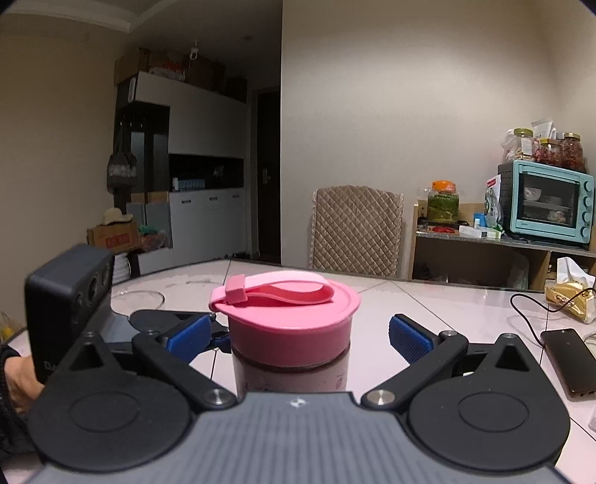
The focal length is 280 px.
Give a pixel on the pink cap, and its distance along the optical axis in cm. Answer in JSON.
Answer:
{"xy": [291, 328], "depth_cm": 13.8}

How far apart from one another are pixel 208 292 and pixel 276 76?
2990 millimetres

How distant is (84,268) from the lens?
0.125 metres

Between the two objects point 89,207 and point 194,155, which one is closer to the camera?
point 89,207

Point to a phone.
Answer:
(570, 357)

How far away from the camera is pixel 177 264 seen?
91.65 inches

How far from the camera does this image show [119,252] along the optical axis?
179.5 cm

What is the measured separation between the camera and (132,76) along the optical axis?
1.610m

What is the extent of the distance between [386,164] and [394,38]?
0.717 meters

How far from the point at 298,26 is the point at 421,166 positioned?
1.098 metres

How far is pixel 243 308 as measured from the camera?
157 mm

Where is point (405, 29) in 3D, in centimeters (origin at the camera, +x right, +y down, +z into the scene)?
(55.7, -116.2, 102.4)

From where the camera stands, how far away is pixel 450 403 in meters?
0.046

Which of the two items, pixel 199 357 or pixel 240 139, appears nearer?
pixel 199 357

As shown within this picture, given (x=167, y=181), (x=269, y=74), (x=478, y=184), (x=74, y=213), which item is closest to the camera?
(x=478, y=184)

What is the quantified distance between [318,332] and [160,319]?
13.3 cm

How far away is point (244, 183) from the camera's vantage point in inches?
125.14

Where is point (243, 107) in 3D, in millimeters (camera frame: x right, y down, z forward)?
(-651, -1681, 2870)

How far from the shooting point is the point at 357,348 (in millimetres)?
352

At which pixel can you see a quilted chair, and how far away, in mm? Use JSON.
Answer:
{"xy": [358, 231], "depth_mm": 1231}
